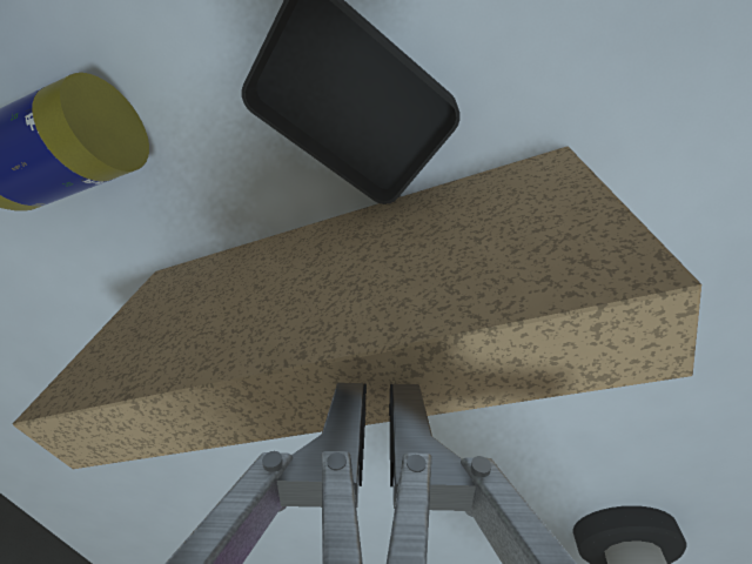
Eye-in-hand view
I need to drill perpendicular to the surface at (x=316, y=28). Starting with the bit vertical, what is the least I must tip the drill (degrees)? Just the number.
0
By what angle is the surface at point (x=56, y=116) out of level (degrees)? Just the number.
26
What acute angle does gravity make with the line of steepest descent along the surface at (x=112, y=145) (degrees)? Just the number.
0
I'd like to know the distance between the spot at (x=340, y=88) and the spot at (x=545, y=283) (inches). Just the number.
4.9
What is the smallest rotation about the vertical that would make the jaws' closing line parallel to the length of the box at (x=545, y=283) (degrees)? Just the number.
21
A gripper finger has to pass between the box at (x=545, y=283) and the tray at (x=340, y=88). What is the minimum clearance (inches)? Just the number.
0.2
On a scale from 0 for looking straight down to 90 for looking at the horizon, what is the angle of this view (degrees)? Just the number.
36
